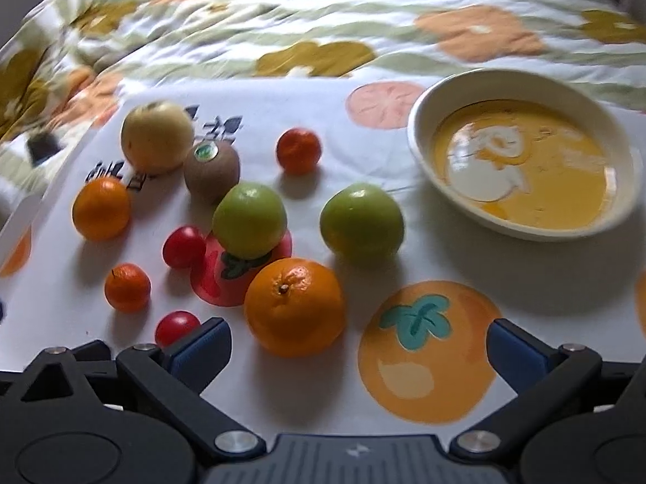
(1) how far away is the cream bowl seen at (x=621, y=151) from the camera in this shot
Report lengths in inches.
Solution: That's 11.8 in.
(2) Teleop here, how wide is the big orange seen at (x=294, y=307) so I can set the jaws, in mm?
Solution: Somewhere near 59 mm.
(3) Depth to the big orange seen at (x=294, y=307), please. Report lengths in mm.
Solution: Roughly 222 mm.
